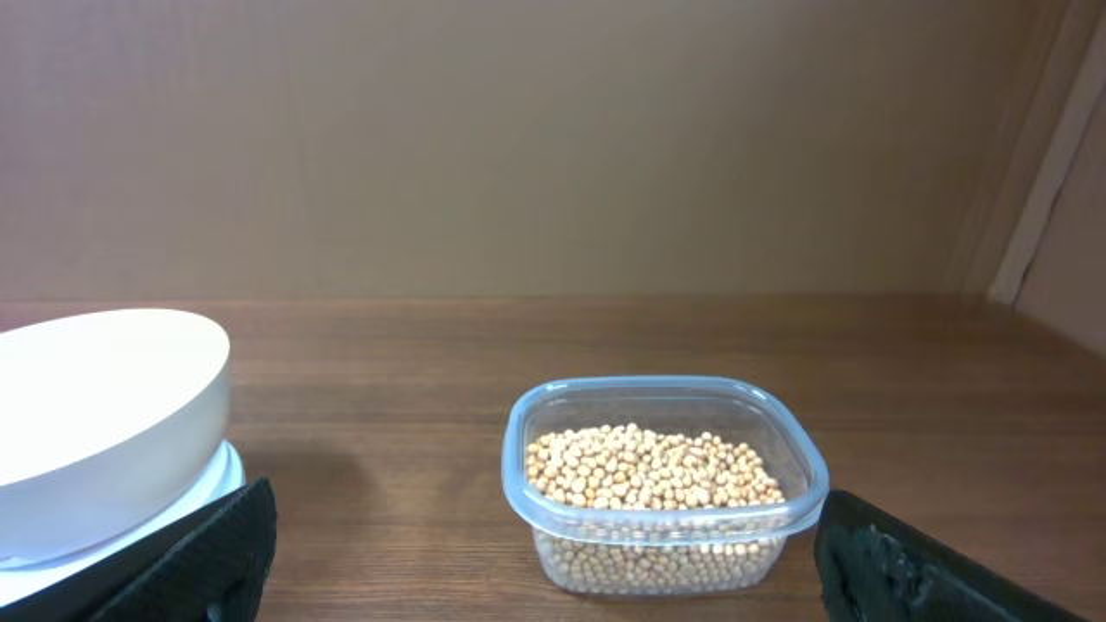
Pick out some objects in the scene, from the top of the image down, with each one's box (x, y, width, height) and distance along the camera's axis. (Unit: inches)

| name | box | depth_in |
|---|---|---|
| white bowl | [0, 309, 230, 259] | 13.8 |
| clear plastic container | [501, 377, 329, 219] | 10.3 |
| white plate | [0, 441, 245, 165] | 12.7 |

